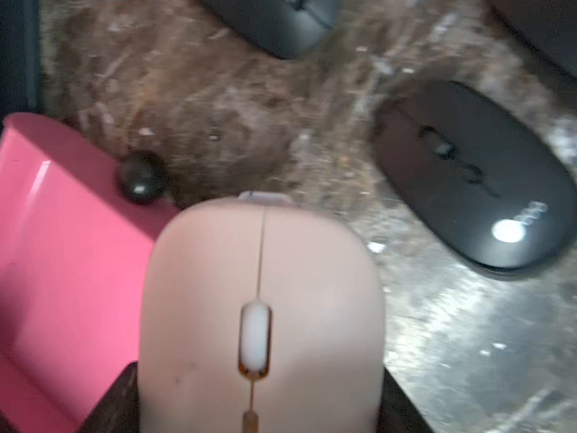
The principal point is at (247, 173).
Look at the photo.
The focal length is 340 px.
In meters, what is the displacement from the camera's optical center to the black knob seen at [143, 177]? Use the axes x right, y down, z forward.
Answer: (-0.059, -0.003, 0.193)
